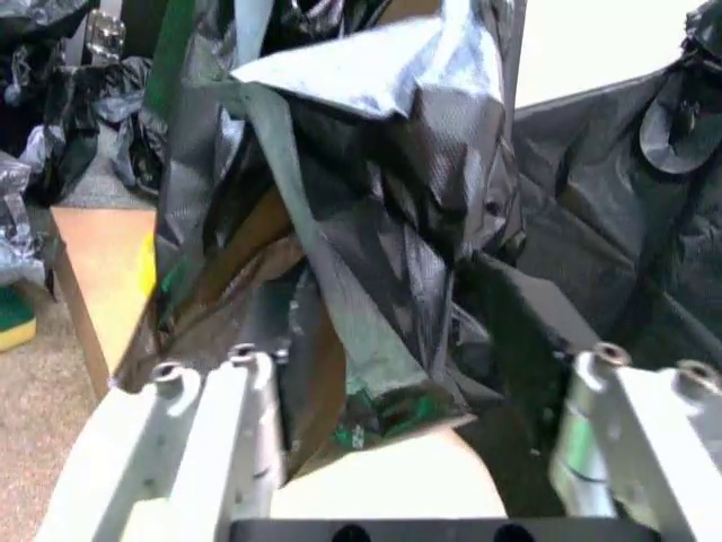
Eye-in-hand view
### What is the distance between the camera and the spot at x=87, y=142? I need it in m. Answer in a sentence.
The spot at x=87, y=142 has a depth from the camera of 0.780 metres.

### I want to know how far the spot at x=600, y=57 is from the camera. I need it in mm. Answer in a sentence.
The estimated depth of the spot at x=600, y=57 from the camera is 368 millimetres.

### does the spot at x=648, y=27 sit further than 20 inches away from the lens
nope

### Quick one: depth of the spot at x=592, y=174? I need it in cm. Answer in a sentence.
In camera coordinates, the spot at x=592, y=174 has a depth of 35.2 centimetres.

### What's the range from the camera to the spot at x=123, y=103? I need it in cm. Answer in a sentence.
Measured from the camera, the spot at x=123, y=103 is 90.5 centimetres away.

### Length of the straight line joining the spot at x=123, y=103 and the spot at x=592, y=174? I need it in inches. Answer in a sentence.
As the crow flies, the spot at x=123, y=103 to the spot at x=592, y=174 is 39.9 inches.

